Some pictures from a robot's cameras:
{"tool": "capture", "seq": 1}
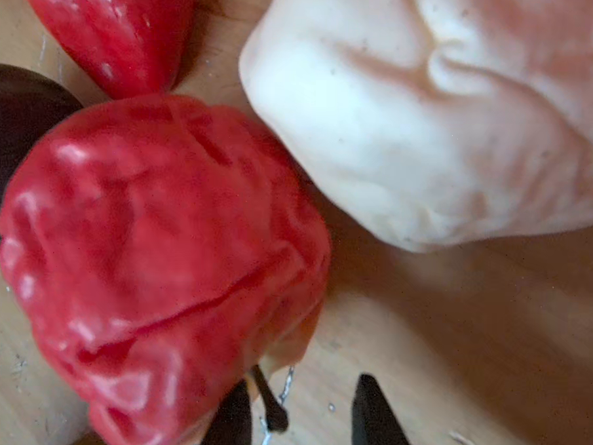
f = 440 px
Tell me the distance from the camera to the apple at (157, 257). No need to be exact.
Looks like 87 millimetres.
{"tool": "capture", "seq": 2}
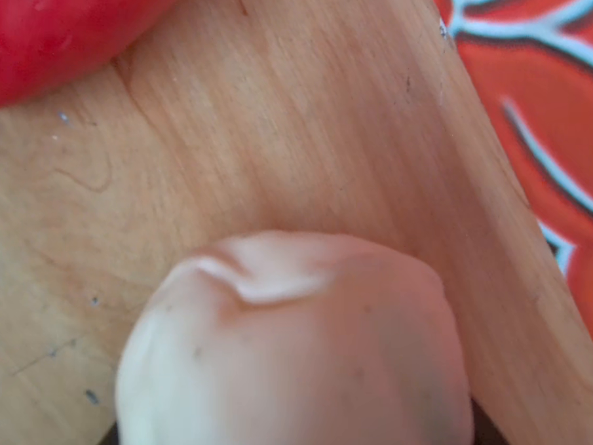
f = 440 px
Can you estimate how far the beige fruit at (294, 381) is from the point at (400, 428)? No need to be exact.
The distance is about 16 millimetres.
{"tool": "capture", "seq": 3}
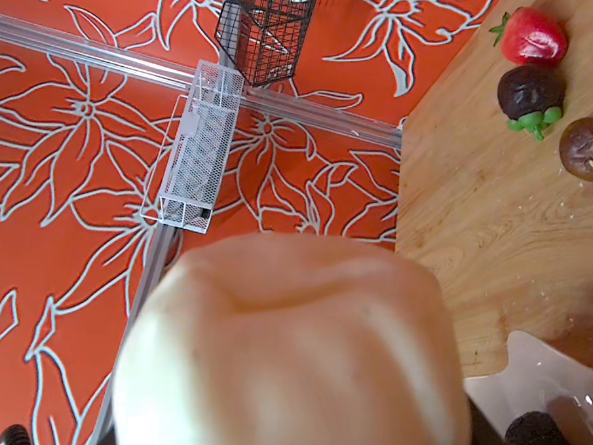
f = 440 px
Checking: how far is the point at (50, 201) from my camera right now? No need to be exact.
About 790 millimetres.
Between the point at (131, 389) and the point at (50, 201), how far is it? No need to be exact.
It's about 830 millimetres.
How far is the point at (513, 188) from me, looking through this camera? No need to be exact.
I'd estimate 507 millimetres.
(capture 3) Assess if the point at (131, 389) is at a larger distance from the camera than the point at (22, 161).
No
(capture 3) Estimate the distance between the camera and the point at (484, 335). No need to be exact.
The point at (484, 335) sits about 520 millimetres away.
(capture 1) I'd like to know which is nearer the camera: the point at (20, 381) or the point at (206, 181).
The point at (206, 181) sits closer.
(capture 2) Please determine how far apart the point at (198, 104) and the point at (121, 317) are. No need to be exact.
I'd say 56 millimetres.
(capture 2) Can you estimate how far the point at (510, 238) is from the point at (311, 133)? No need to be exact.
I get 100 millimetres.
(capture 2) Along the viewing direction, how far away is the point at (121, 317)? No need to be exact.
108 millimetres from the camera.
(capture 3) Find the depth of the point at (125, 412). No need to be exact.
That's 71 millimetres.
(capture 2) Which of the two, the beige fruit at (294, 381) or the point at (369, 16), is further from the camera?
I'd go with the point at (369, 16).
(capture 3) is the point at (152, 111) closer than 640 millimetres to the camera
No
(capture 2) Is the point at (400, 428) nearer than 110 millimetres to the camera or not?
Yes
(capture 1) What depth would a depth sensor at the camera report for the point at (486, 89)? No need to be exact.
The depth is 62 millimetres.
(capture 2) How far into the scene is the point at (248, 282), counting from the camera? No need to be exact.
Close to 78 millimetres.
